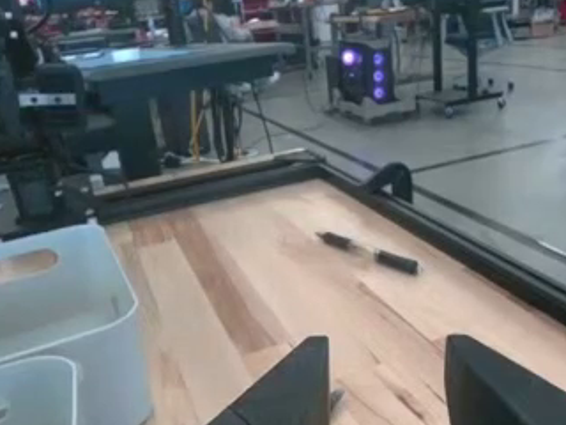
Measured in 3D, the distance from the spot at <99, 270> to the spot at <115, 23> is 117 centimeters.
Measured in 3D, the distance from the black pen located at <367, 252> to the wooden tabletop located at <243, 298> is 14 centimeters.
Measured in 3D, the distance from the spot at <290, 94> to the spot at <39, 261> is 542 centimeters.
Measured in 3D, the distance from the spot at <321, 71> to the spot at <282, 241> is 562 centimeters.
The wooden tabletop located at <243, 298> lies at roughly 52 centimeters from the camera.
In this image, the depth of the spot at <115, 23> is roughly 152 centimeters.
